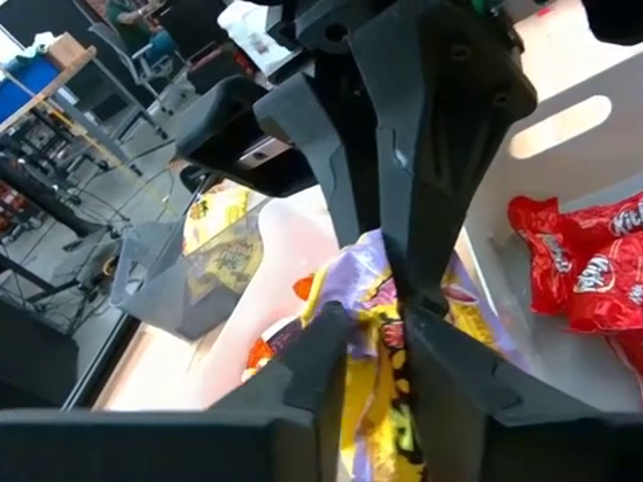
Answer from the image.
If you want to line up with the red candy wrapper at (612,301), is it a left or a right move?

The lateral correction needed for the red candy wrapper at (612,301) is to the right.

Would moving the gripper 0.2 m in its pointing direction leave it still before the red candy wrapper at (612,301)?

No.

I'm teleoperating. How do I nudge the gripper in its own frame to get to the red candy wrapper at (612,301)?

In the end effector's own frame, reaching the red candy wrapper at (612,301) takes a move of 0.115 m to the right, 0.035 m down and 0.078 m forward.

